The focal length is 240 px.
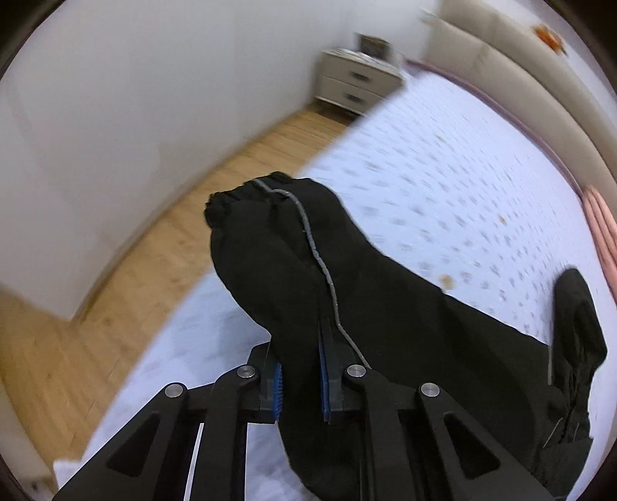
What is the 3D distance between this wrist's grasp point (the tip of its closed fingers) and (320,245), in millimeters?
47

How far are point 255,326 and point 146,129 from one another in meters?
0.766

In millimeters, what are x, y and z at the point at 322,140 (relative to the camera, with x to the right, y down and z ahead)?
(102, -650, 1162)

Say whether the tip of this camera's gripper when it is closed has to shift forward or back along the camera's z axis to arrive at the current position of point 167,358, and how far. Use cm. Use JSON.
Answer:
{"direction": "forward", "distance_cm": 3.2}

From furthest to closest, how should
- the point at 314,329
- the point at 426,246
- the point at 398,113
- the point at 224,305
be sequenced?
1. the point at 398,113
2. the point at 426,246
3. the point at 224,305
4. the point at 314,329

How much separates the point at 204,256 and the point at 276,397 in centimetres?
79.5

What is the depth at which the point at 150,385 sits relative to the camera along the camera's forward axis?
149 millimetres

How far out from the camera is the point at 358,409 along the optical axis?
6.2cm

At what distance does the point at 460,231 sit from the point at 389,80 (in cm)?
116.0

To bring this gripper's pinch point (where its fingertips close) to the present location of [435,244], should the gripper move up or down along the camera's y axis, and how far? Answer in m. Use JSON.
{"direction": "up", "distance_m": 0.056}

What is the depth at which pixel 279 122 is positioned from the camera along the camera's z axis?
3.884 feet

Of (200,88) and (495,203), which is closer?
(495,203)

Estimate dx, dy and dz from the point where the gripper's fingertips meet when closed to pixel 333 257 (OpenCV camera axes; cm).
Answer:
(1.8, -3.8, 1.1)

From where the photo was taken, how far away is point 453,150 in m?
0.372

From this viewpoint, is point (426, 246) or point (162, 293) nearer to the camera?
point (426, 246)

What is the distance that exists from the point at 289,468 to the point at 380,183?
31.6cm

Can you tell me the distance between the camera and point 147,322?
25.84 inches

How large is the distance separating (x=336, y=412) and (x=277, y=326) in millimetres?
48

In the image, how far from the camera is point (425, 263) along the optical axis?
233mm

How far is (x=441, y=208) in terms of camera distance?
0.913 feet

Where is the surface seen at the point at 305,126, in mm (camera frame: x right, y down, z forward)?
(15, -784, 1224)

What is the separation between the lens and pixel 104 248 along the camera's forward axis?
648 mm

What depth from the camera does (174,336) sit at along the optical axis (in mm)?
172

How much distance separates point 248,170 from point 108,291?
78.6cm

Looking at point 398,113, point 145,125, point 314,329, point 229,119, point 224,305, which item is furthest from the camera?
point 229,119

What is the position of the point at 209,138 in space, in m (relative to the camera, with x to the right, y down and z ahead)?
(-0.389, -0.520, 0.850)

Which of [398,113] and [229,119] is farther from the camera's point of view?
[229,119]
